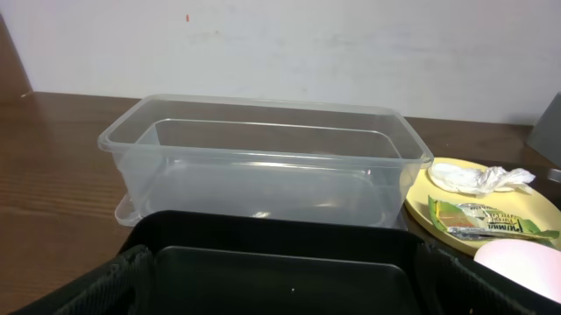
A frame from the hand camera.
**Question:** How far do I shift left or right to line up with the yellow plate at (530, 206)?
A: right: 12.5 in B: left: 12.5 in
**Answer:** A: right: 12.5 in

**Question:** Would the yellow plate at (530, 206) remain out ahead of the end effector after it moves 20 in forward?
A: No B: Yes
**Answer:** A: No

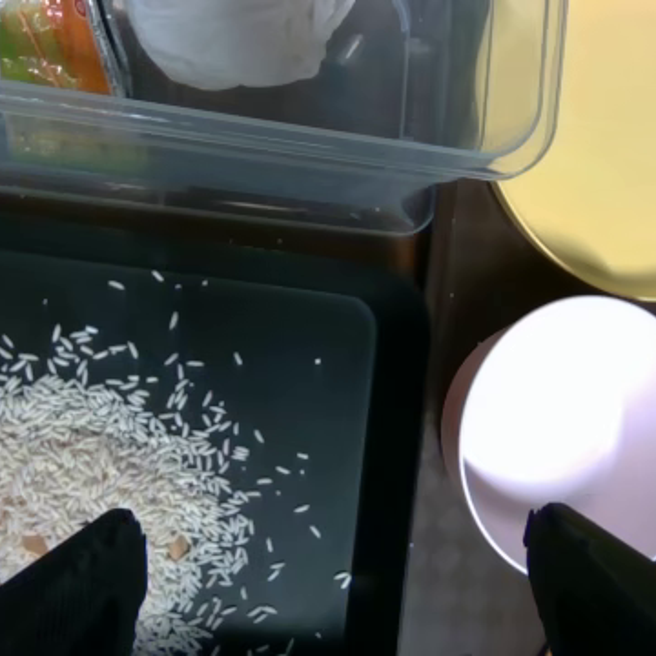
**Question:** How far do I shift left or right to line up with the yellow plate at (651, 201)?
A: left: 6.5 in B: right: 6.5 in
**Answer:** B: right: 6.5 in

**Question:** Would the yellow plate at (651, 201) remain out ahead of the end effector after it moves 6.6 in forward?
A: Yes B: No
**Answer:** A: Yes

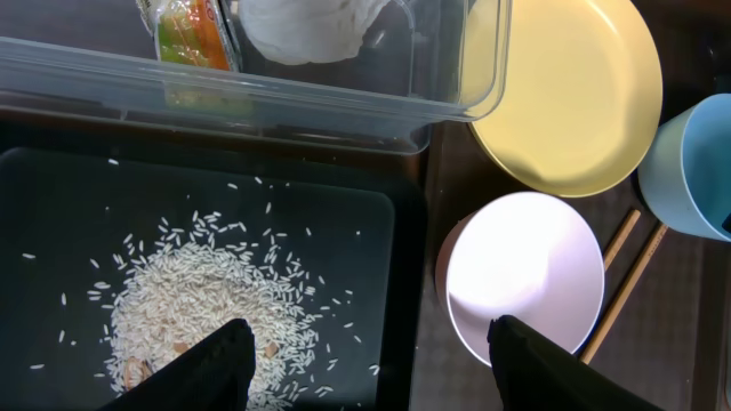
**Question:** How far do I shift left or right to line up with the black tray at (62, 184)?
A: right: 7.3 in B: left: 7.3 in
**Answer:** B: left: 7.3 in

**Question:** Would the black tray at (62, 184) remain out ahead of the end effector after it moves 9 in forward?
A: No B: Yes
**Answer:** A: No

